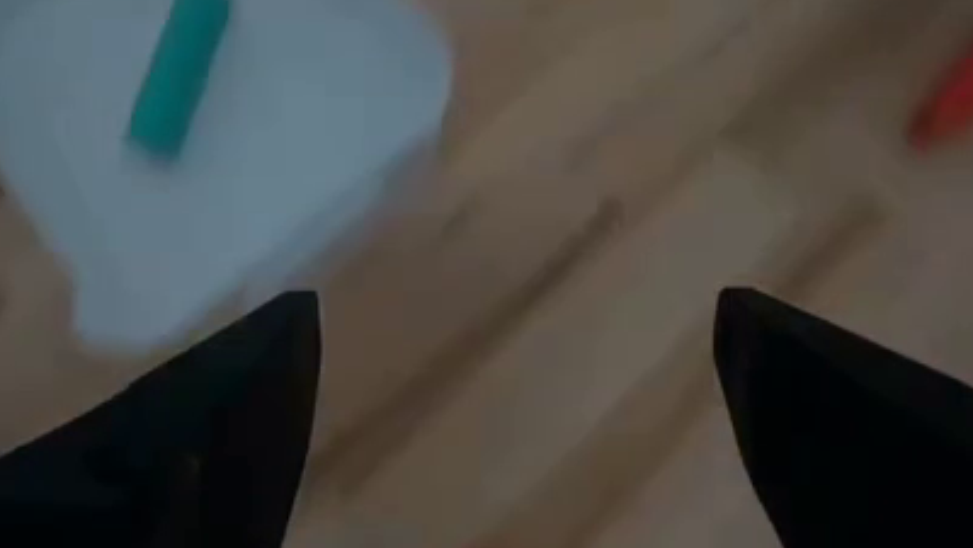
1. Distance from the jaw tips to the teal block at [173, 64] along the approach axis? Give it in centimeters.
about 15.5 cm
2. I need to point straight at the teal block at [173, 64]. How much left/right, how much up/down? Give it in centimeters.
left 9.9 cm; up 0.8 cm
